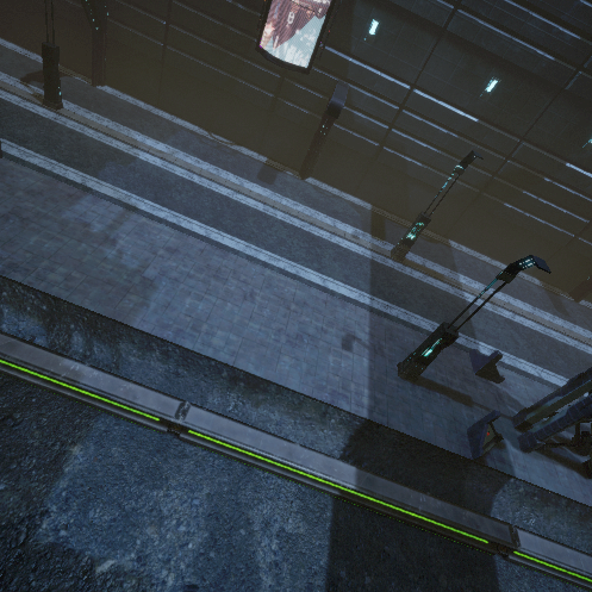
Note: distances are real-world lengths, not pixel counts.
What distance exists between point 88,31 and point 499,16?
1919cm

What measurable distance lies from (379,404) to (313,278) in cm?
570

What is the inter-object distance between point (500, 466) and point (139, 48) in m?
24.0

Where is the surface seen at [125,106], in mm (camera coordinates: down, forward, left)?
(-9814, 19884, 8928)

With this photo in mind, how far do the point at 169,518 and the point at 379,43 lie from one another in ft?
66.9

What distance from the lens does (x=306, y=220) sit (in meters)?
18.5

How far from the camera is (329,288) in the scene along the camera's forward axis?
1532cm

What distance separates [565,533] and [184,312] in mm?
13910

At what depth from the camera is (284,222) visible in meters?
17.7

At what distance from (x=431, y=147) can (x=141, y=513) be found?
66.9ft

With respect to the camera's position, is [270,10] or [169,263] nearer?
[169,263]

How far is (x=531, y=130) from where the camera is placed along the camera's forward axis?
19.5 meters

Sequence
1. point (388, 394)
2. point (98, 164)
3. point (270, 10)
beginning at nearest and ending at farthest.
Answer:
point (388, 394)
point (98, 164)
point (270, 10)

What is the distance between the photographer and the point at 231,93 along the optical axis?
20108 millimetres

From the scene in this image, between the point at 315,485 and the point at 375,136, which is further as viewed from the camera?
the point at 375,136

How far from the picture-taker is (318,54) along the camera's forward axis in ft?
61.0

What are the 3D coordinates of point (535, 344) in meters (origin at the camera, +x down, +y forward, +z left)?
(2.34, 18.37, -11.09)

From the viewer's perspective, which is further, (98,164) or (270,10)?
(270,10)

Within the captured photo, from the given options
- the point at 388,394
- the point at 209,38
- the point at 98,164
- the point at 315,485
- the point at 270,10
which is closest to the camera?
the point at 315,485

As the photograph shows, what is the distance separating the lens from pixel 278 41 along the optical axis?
18469 millimetres

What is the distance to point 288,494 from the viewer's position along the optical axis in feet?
32.5

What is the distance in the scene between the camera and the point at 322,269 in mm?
16081

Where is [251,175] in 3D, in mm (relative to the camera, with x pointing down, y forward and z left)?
(-6092, 19717, 2311)
